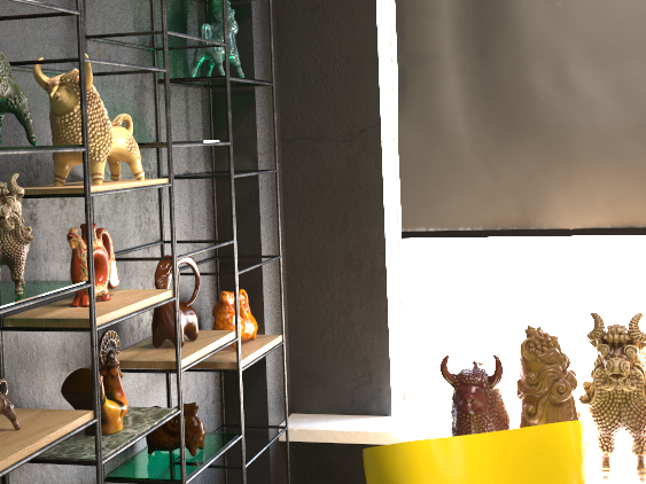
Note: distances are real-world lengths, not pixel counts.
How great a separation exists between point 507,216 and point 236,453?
1.44 metres

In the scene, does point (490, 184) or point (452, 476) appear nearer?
point (452, 476)

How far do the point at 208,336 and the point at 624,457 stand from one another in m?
1.57

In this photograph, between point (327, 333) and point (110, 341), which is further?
point (327, 333)

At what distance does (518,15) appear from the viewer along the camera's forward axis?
3.94m

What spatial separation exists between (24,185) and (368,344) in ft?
6.27

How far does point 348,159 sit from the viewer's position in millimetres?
4212

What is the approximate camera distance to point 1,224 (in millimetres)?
2255

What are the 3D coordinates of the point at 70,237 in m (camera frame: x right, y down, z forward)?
(-0.67, -0.01, 2.72)

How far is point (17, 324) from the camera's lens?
2.64m

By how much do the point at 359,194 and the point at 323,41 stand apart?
2.15 feet

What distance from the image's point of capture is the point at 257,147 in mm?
4001

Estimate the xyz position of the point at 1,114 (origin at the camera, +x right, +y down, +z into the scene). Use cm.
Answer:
(-75, -30, 239)

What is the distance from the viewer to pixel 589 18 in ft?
12.7

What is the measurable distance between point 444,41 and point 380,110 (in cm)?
39

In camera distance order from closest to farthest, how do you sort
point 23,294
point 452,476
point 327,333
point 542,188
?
point 23,294, point 452,476, point 542,188, point 327,333

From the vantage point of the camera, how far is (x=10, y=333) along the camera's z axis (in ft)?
8.85

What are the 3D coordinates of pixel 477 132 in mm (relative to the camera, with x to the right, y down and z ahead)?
(625, -442, 4057)

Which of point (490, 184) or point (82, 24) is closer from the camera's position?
point (82, 24)

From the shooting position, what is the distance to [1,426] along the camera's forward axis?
2.48 metres

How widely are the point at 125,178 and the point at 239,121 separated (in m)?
0.81

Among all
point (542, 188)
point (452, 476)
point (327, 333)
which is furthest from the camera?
point (327, 333)

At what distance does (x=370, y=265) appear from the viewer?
424cm
